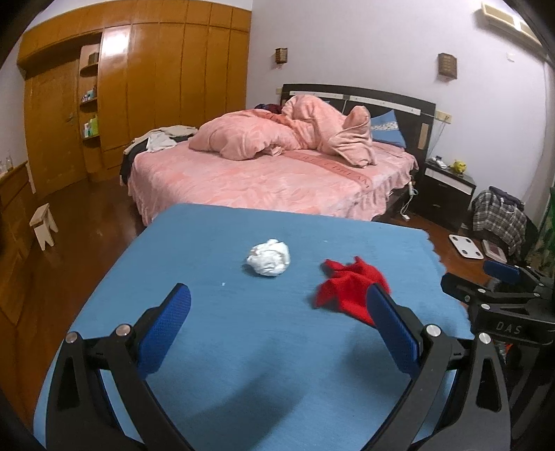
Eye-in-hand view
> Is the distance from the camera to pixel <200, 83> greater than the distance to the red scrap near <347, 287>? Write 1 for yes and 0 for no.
1
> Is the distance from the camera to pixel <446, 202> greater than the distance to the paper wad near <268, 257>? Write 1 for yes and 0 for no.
1
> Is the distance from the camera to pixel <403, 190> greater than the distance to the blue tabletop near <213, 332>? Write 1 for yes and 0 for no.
1
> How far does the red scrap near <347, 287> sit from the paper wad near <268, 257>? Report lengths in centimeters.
Straight line: 10 centimeters.
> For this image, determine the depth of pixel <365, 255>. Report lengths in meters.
Roughly 0.34 meters from the viewpoint.
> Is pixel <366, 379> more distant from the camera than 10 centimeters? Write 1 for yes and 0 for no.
1
